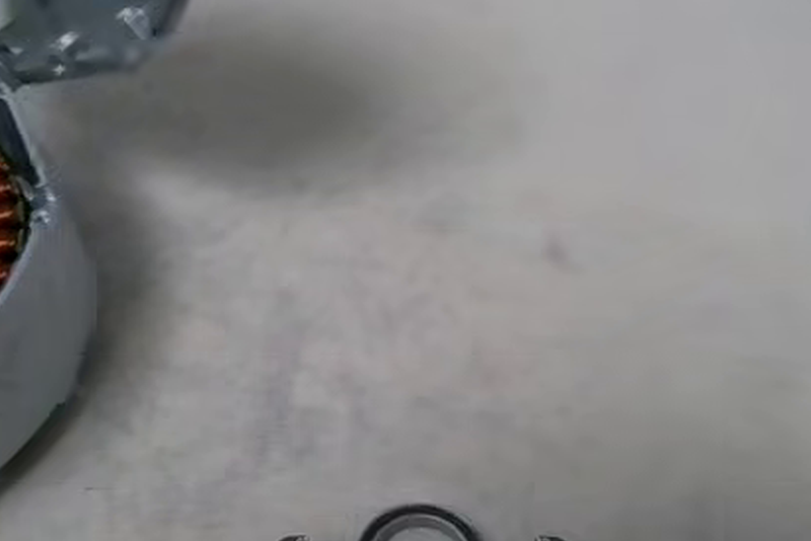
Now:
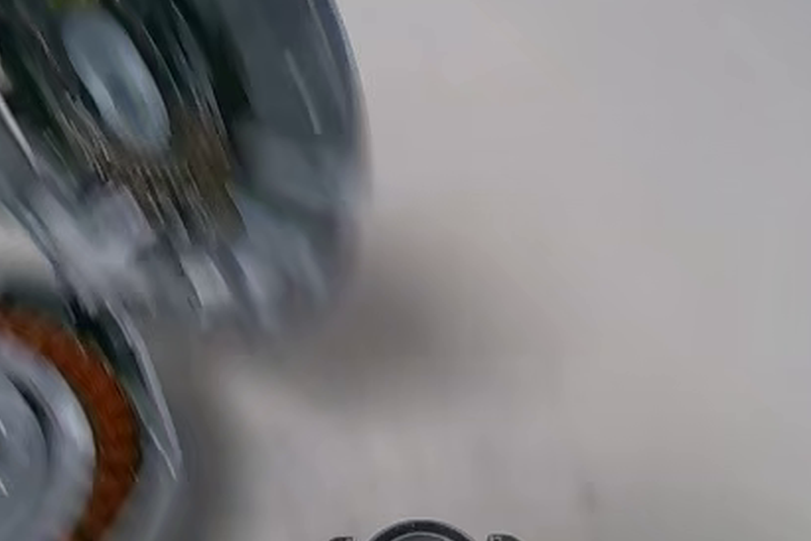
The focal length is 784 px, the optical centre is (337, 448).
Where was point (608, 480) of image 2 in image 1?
[580, 235]
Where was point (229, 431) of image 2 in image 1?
[143, 222]
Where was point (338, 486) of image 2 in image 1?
[269, 267]
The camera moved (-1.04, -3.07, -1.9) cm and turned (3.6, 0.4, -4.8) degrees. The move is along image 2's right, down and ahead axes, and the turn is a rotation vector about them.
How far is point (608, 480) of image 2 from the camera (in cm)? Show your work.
Same point in image 1: (580, 235)
Lens distortion: small
Without the rotation = (580, 235) rotated by (-3.6, -0.4, 4.8) degrees = (585, 308)
Disparity in y = 308 - 480 = -172 px
Pixels from centre = 308 - 448 = -140 px
Depth = (focal length · move down - pixels from centre · move ahead) / disparity = (784 · (-3.07) - (-140) · (-1.9)) / (-172) = (-2406.88 - 266) / (-172) = -2672.88 / (-172) = 15.5 cm
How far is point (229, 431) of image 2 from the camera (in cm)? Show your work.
Same point in image 1: (143, 222)
Lens distortion: small
Without the rotation = (143, 222) rotated by (-3.6, -0.4, 4.8) degrees = (158, 259)
Disparity in y = 259 - 431 = -172 px
Pixels from centre = 259 - 448 = -189 px
Depth = (focal length · move down - pixels from centre · move ahead) / disparity = (784 · (-3.07) - (-189) · (-1.9)) / (-172) = (-2406.88 - 359.1) / (-172) = -2765.98 / (-172) = 16.1 cm
